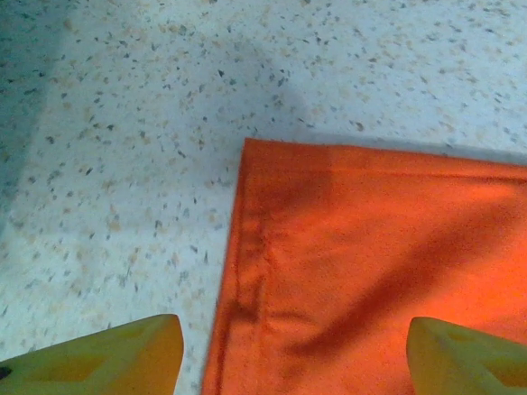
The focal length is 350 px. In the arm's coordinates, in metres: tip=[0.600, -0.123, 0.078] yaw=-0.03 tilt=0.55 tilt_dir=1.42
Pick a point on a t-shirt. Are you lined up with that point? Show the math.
T-shirt: pixel (406, 261)
Where the gripper would land: (284, 296)
Offset right in the picture: about 0.053 m
Offset up in the picture: about 0.016 m
Picture right, in the arm's axes = (cos(yaw), sin(yaw)) = (cos(-0.03), sin(-0.03)) = (1.000, -0.030)
Picture up, in the arm's axes = (-sin(yaw), cos(yaw)) = (0.030, 1.000)
Move = offset right * picture right + offset up * picture up = 0.053 * (1.000, -0.030) + 0.016 * (0.030, 1.000) = (0.053, 0.014) m
Target = tip + move = (0.600, -0.123) + (0.053, 0.014) = (0.653, -0.109) m
Distance to move = sqrt(0.053^2 + 0.014^2) = 0.055 m
Lined up (within 0.02 m)? 0.055 >= 0.02, so no
